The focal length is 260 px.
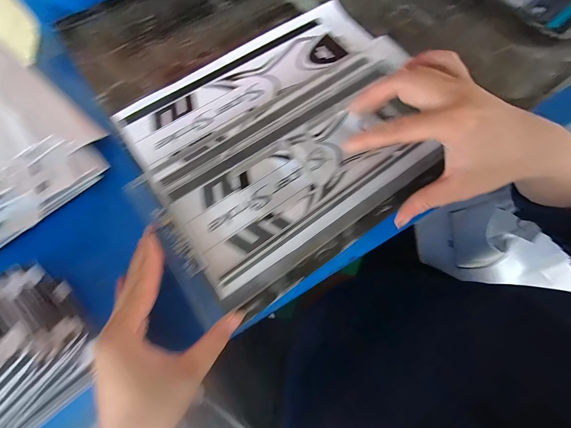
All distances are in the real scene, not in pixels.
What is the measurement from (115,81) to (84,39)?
3.22 inches

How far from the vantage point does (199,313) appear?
0.670 feet

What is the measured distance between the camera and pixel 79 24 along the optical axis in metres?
0.338

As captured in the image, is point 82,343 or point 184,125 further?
point 184,125

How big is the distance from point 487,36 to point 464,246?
312mm

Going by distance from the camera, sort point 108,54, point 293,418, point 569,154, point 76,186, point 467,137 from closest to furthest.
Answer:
point 467,137, point 569,154, point 76,186, point 108,54, point 293,418

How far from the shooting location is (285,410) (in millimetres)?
449

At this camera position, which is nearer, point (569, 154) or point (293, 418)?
point (569, 154)

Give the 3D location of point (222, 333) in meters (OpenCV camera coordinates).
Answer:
(-0.049, 0.094, 0.204)

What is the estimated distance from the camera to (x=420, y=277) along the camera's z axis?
480mm

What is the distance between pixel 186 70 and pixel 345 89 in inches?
7.57

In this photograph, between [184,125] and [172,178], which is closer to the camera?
[172,178]

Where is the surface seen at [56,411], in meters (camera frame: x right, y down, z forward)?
(-0.206, 0.177, 0.232)

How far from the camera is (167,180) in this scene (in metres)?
0.255

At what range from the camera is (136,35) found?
335 mm

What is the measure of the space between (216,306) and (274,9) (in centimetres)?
36.8

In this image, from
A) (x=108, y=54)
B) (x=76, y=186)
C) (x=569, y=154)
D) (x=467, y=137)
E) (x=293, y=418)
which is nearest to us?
(x=467, y=137)

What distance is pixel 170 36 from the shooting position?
0.332 metres

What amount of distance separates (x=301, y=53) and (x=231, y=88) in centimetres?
10.0

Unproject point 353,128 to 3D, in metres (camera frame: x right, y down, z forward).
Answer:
(0.073, -0.091, 0.275)

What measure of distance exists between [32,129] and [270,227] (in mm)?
265

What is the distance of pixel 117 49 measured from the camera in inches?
12.90

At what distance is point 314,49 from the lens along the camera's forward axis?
320mm
